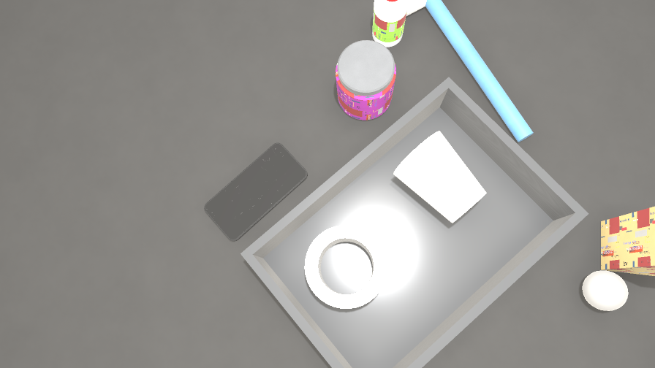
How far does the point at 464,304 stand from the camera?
65.6 cm

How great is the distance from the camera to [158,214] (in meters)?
0.73

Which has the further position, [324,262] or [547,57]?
[547,57]

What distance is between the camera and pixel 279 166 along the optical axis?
72.4 centimetres

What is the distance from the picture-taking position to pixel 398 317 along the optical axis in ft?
2.20

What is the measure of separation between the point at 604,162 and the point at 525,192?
5.05 inches

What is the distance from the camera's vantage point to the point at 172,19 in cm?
80.1

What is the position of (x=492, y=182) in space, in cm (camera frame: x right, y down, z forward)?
(24.6, -0.3, 70.4)

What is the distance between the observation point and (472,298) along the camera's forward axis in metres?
0.65

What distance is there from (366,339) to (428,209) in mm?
207

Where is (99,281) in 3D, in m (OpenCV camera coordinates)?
(-0.342, 0.147, 0.710)

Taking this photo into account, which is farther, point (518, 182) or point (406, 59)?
point (406, 59)

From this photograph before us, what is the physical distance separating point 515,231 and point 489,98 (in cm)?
20.5

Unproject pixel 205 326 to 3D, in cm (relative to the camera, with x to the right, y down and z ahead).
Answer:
(-17.7, 20.8, 68.6)

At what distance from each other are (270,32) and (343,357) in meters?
0.52

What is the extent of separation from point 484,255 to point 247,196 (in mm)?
360

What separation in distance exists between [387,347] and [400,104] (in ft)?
1.20

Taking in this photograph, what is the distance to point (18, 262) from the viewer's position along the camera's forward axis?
2.377 ft

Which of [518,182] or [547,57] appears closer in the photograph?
[518,182]

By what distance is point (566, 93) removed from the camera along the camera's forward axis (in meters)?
0.73

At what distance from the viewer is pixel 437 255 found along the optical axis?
2.250 ft
